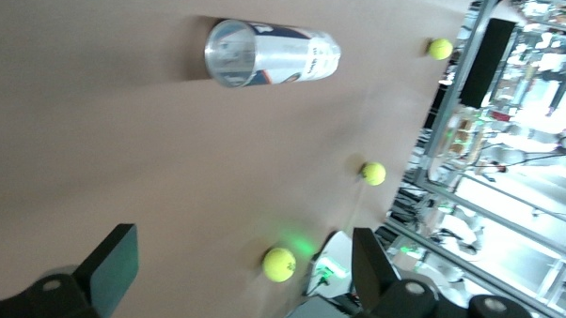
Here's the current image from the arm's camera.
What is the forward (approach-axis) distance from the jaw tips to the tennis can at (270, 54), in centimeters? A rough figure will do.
26 centimeters
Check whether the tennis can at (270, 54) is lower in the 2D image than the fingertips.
no
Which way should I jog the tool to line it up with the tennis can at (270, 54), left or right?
right
